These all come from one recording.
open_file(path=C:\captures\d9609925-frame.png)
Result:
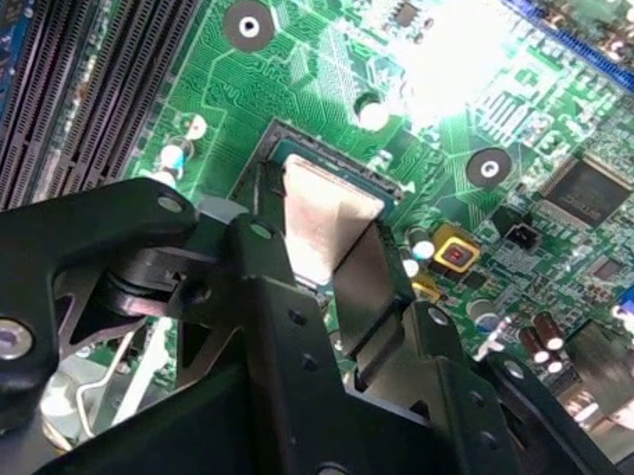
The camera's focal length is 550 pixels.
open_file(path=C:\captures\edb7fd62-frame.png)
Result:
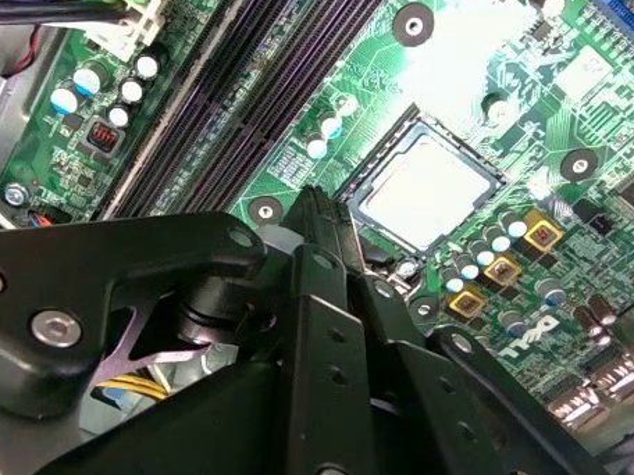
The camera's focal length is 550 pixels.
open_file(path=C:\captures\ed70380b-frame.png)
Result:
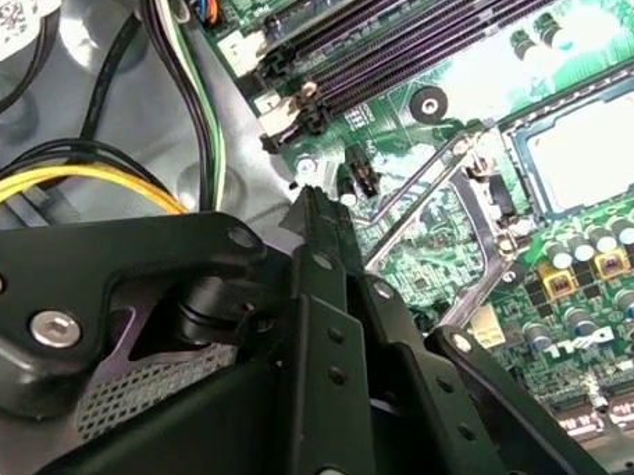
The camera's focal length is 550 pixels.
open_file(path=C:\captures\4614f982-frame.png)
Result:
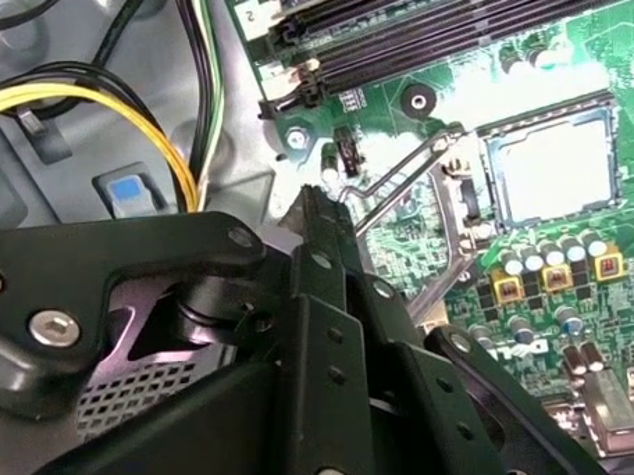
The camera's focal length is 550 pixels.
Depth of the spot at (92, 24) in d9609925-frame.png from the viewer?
129 mm
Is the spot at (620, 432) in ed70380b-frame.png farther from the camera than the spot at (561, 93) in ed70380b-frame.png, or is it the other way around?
the spot at (620, 432) in ed70380b-frame.png
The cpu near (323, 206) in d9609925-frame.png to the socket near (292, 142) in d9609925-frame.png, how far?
19 mm
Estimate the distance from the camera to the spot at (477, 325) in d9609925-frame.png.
179 mm
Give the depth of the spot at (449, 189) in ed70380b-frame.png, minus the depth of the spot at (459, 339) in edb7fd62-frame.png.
70 mm
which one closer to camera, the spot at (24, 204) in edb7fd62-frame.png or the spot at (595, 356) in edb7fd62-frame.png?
the spot at (24, 204) in edb7fd62-frame.png
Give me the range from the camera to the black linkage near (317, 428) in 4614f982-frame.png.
71 mm
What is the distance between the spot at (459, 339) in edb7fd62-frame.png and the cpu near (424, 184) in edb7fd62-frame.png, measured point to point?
73 mm
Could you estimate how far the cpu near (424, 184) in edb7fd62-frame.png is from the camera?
184 mm
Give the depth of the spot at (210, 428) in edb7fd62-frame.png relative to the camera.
69 mm
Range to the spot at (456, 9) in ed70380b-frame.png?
157 mm
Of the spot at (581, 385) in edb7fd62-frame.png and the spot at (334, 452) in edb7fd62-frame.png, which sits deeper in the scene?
the spot at (581, 385) in edb7fd62-frame.png
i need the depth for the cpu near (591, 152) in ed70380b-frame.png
178 mm
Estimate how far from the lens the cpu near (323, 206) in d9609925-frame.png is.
152 mm
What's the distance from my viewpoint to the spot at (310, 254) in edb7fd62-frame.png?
119 mm
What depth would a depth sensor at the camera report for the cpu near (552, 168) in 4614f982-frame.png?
194 mm
